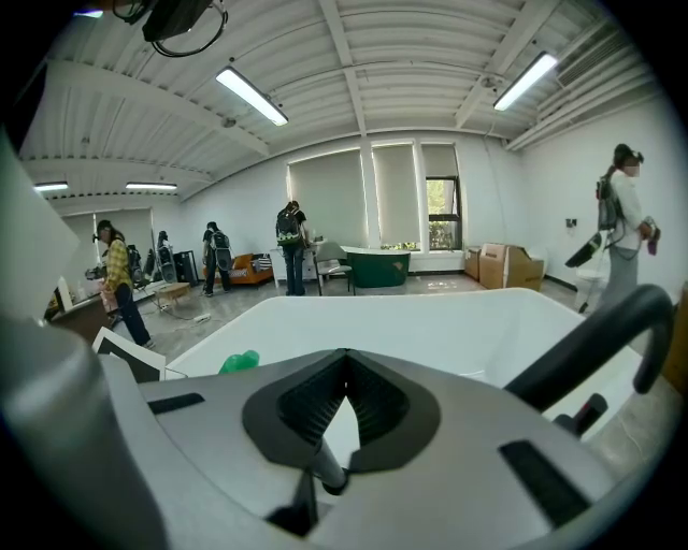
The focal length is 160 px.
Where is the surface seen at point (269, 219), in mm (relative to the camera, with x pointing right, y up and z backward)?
(-1672, 1144, -3264)

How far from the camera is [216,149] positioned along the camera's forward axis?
7.173 ft

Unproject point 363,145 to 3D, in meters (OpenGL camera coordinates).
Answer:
(0.329, 2.367, -2.586)

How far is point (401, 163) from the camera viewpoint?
264.6cm

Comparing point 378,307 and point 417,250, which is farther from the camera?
point 417,250

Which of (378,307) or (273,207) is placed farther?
(273,207)

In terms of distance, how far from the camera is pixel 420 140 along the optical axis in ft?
7.72

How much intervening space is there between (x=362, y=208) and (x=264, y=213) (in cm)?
211.6

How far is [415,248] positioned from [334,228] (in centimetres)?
163.8

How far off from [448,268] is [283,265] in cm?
312.9

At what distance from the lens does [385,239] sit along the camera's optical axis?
304.7cm

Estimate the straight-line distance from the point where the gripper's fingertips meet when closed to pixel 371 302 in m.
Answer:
0.65

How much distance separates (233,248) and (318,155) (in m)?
2.97

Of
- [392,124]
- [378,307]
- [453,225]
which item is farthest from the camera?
[453,225]

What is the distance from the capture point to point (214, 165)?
2.73 m

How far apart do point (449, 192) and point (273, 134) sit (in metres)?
3.48

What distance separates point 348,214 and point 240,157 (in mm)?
2767

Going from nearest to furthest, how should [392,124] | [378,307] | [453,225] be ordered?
[378,307], [392,124], [453,225]

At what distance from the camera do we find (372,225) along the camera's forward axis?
2.93 meters

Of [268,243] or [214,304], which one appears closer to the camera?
[214,304]

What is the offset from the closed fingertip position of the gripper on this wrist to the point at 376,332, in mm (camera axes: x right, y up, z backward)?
(143, -216, -590)

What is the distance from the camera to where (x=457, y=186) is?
2.56 meters

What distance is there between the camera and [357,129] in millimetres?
2295

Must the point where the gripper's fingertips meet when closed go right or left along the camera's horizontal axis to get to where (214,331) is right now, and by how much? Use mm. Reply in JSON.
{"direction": "left", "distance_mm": 1532}

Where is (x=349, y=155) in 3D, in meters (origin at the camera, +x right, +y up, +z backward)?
(0.070, 2.260, -2.751)

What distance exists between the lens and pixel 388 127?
2.19 m

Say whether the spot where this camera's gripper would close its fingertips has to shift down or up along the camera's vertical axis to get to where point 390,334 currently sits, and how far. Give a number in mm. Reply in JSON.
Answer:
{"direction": "down", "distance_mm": 226}
